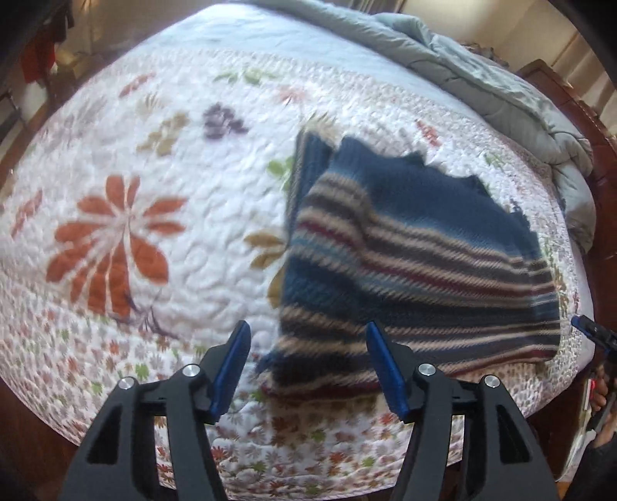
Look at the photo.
**From this vantage point, how far off is the sweater seen at (417,251) (millimeters)? No need to be exact. Digits only. If it isn't there, say "N/A".**
213

**Who's closer to the camera, point (322,219) or point (134,140)?**
point (322,219)

**Point (359,142) further away than point (399,316)? (Y/N)**
Y

